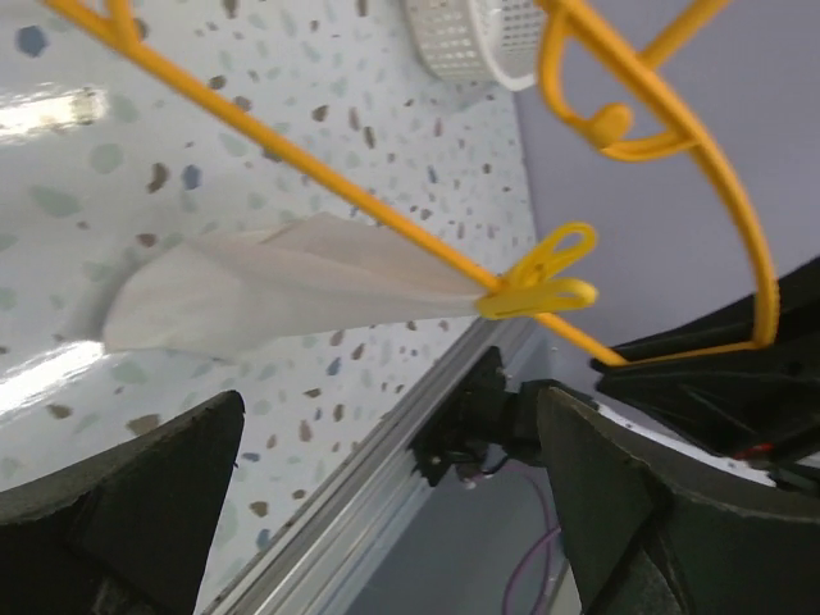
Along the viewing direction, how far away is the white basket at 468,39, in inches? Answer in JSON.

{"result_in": 17.9}

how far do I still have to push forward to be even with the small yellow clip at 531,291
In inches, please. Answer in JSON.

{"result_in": 2.2}

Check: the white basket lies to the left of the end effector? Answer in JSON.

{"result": false}

